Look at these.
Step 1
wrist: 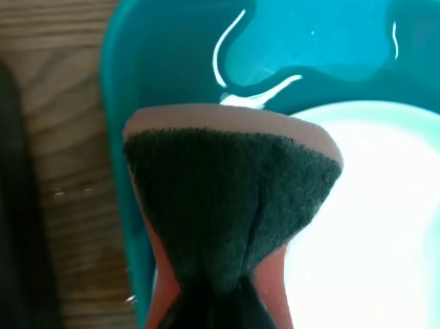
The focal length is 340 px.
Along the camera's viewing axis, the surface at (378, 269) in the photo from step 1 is 17.9 centimeters out.
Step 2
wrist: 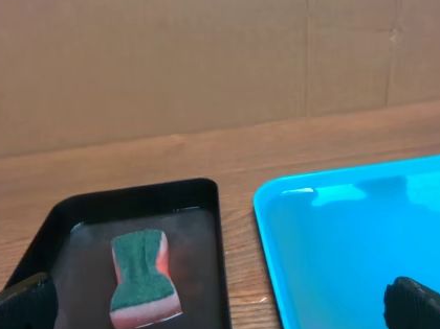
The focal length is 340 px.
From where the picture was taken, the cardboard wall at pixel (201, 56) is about 56.9 centimeters away.
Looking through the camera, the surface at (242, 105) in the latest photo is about 61.1 centimeters away.
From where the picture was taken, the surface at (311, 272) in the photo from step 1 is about 17.6 centimeters away.
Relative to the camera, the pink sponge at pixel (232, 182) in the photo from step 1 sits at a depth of 9.0 centimeters.
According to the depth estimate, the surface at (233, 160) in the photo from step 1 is 9.0 centimeters from the camera.
